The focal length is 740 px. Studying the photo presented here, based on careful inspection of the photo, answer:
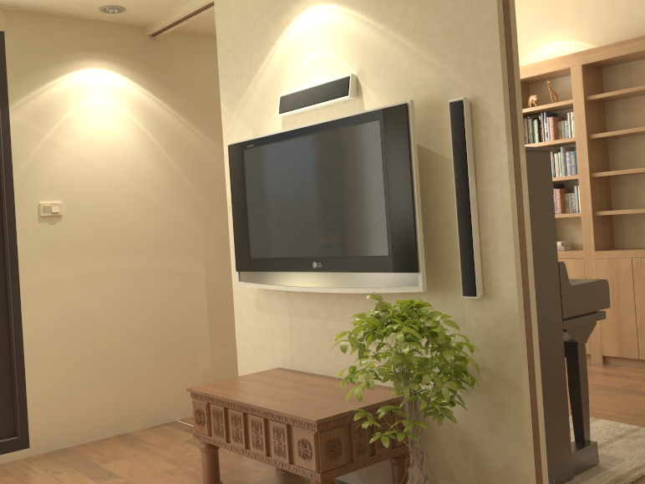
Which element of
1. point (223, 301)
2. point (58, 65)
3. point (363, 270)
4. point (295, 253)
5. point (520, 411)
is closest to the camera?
point (520, 411)

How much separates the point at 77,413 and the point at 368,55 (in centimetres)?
285

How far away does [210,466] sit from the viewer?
11.6 ft

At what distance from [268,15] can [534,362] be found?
220cm

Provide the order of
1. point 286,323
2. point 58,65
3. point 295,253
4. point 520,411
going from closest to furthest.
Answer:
point 520,411
point 295,253
point 286,323
point 58,65

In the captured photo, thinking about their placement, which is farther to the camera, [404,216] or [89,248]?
[89,248]

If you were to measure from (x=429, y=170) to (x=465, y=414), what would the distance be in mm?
975

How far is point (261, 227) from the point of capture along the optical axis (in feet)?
12.3

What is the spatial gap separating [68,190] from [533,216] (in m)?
2.84

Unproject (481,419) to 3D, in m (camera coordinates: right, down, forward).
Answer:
(0.61, 0.68, 2.85)

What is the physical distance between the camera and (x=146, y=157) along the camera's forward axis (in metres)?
4.90

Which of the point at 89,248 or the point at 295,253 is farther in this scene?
the point at 89,248

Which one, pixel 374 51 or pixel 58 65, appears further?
pixel 58 65

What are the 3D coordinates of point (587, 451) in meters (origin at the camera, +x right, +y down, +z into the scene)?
(1.22, 0.96, 3.38)

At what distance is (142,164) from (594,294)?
9.66 feet

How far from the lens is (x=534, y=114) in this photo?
6.31 metres

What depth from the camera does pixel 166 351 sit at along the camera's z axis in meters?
4.95

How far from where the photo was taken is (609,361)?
18.6 ft

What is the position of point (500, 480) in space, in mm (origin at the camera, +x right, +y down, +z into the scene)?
(674, 899, 2801)

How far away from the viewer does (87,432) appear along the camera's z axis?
4.63 metres

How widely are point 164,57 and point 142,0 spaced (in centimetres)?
67

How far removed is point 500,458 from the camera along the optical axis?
2.79 m

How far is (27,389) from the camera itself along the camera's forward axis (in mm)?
4417
